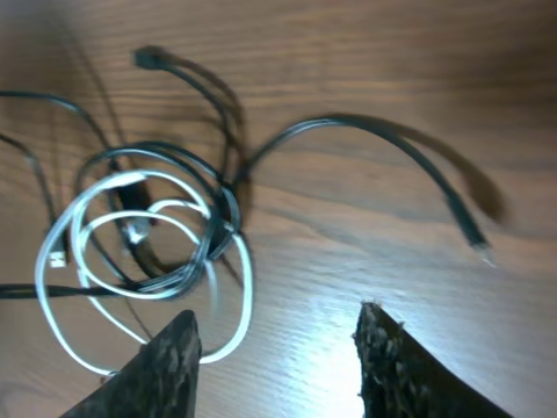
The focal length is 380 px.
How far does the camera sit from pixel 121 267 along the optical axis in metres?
0.286

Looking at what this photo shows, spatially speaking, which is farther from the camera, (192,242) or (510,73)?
(192,242)

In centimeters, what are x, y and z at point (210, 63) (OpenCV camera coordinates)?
(-4.2, -9.1, 23.3)

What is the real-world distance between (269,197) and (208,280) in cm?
7.3

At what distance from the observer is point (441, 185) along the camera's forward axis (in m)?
0.178

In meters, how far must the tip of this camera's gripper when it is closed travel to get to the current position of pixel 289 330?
0.134

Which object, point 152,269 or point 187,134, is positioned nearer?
point 187,134

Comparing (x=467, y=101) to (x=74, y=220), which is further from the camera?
(x=74, y=220)

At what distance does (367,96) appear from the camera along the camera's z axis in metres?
0.192

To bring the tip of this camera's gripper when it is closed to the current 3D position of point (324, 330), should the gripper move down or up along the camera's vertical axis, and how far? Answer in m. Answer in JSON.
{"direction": "down", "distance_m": 0.034}

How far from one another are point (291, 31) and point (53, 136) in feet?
0.737

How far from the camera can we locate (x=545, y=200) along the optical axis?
0.530ft

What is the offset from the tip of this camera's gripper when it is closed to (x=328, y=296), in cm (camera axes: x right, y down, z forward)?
(3.0, 1.4, 11.5)

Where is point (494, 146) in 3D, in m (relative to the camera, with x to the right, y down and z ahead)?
(0.096, -0.028, 0.168)

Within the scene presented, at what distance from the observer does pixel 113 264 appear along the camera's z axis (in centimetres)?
28.9

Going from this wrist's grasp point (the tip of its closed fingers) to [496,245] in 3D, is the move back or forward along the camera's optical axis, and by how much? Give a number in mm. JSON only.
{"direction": "forward", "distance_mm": 76}

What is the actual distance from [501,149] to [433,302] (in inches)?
3.06

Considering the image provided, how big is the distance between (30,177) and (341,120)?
289 millimetres

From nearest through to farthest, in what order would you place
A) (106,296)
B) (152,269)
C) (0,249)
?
(152,269), (106,296), (0,249)

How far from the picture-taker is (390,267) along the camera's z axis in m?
0.194

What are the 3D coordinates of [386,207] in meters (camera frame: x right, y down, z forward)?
(0.055, -0.001, 0.192)

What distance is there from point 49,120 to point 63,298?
0.155m

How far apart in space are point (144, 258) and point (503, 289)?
22.4 centimetres

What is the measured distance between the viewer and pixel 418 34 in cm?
17.8

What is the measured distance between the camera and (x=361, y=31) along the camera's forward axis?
190 millimetres

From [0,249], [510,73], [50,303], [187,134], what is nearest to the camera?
[510,73]

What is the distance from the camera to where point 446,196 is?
7.05 inches
